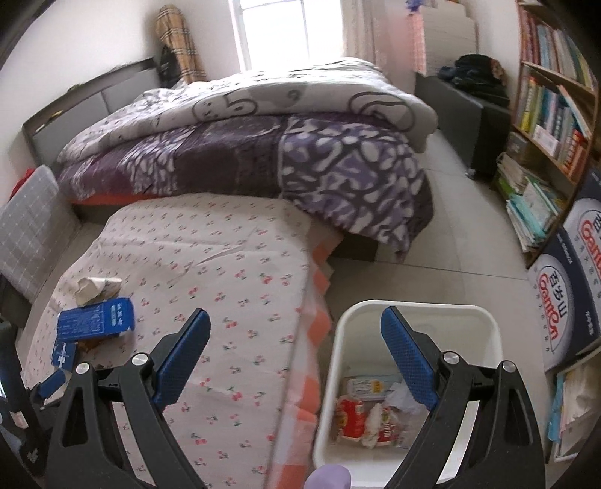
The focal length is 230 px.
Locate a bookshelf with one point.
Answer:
(552, 123)

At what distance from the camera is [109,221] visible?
463 millimetres

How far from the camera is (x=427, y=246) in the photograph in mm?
634

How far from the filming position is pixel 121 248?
37.1cm

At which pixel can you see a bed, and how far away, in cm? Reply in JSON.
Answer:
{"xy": [240, 150], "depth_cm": 41.5}

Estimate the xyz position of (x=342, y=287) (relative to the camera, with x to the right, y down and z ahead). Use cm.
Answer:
(11.8, 9.7, 58.1)

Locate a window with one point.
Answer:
(278, 29)

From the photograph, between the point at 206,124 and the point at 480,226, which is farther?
the point at 480,226

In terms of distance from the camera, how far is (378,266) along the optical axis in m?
0.609

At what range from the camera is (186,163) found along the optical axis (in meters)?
0.460

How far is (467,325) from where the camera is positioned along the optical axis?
0.799ft

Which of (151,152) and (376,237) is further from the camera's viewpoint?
(151,152)

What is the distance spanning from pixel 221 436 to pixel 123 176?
2.381 feet

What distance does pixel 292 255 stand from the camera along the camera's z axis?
32.7 cm

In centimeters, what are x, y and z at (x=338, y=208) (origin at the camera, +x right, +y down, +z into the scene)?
(7.7, -7.3, 40.8)

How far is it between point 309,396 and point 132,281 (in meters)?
0.330

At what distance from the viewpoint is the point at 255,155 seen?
0.412 m

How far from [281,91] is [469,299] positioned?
71.7 centimetres

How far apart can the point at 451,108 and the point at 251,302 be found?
1.393m
